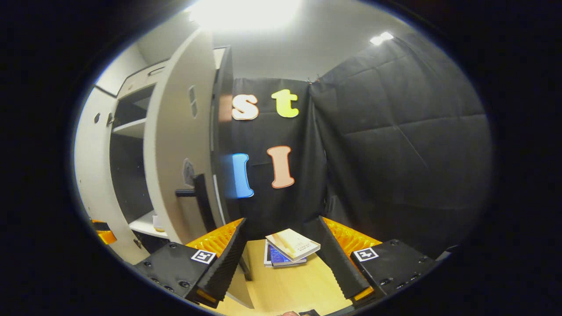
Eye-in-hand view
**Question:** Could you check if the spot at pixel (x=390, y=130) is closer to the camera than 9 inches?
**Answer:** no

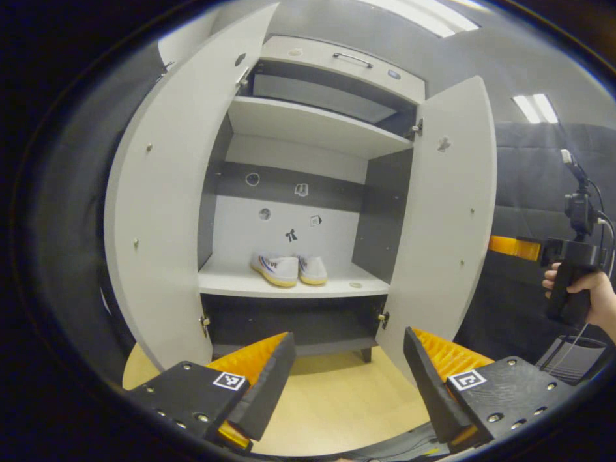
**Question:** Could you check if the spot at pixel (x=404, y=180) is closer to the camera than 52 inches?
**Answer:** yes

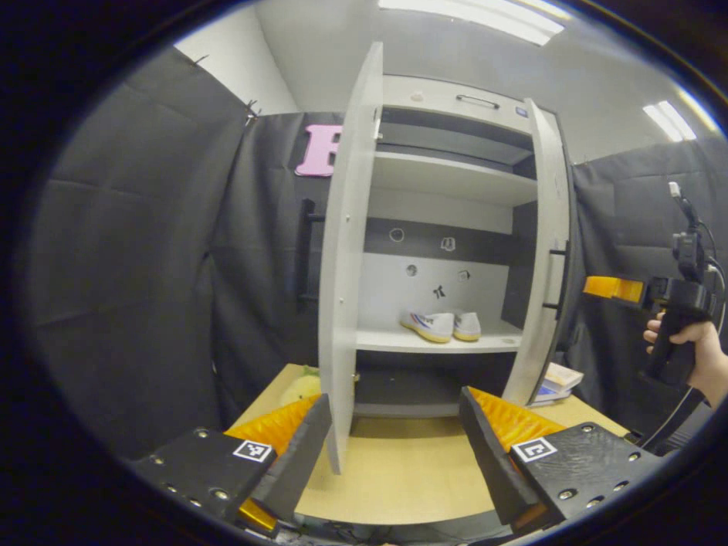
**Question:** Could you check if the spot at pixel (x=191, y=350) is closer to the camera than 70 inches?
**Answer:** yes

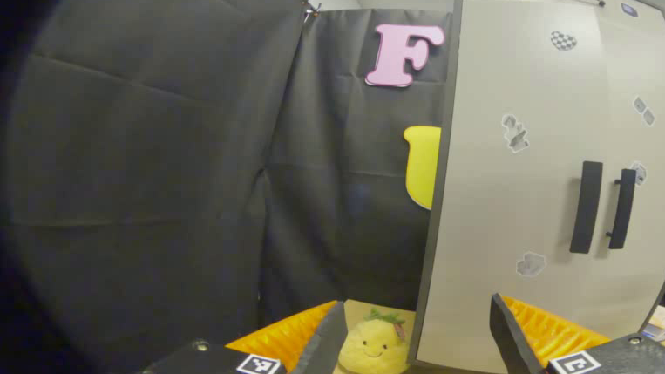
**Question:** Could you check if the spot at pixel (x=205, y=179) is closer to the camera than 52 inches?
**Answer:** yes

